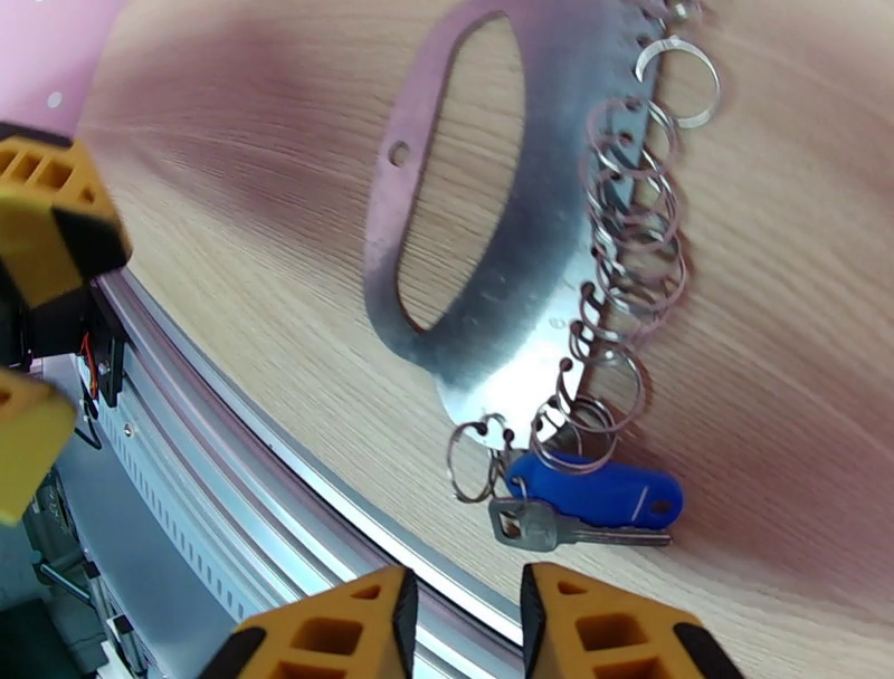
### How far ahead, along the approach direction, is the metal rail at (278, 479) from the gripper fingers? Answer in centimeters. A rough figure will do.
8 cm

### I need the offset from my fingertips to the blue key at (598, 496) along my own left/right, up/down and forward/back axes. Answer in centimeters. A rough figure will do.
right 3 cm; up 0 cm; forward 2 cm

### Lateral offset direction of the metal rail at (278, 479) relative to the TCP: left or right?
left

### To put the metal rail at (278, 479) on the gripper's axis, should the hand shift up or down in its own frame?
down

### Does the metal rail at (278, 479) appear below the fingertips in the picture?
no

